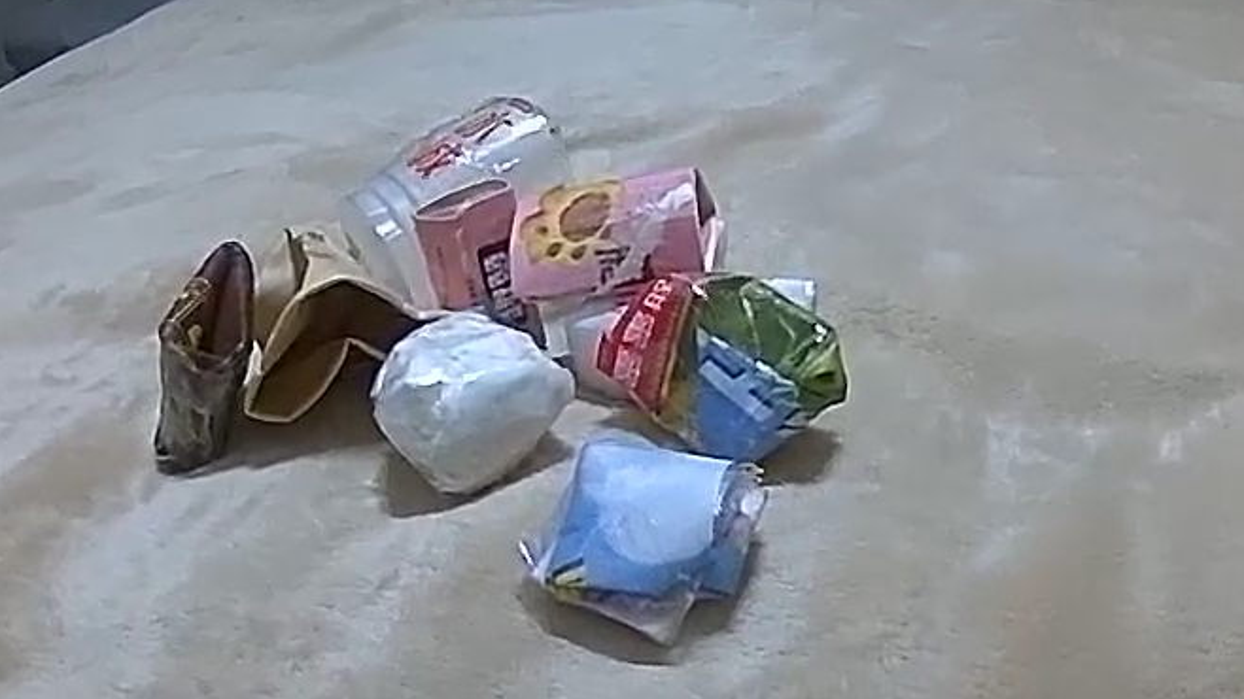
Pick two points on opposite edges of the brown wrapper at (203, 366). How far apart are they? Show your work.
Real span ≈ 6.1 cm
Opposite edges: (198, 469), (209, 256)
Span in the image = √((209 − 198)² + (469 − 256)²) = 213 px
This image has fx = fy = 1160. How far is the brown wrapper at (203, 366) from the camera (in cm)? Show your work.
Distance from the camera = focal length × real span ÷ span in the image = 1160 × 6.1 ÷ 213 = 33.2 cm
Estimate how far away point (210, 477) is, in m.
0.31
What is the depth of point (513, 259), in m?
0.33
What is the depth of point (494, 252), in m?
0.33
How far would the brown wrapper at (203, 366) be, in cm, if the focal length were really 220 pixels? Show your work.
Distance from the camera = focal length × real span ÷ span in the image = 220 × 6.1 ÷ 213 = 6.3 cm
